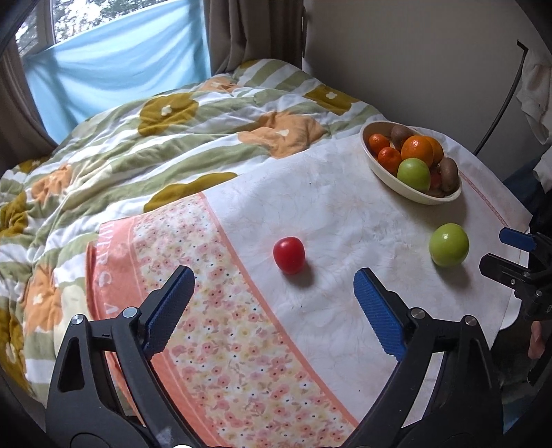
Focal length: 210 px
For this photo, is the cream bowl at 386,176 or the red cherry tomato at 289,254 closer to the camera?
The red cherry tomato is closer to the camera.
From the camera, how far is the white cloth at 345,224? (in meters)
Looks like 0.238 metres.
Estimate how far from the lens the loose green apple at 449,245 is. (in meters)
About 0.175 metres.
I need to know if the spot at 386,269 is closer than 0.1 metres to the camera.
no
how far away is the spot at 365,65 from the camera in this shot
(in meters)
Close to 0.847 metres.
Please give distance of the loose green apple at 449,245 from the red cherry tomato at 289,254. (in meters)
Close to 0.181 metres.
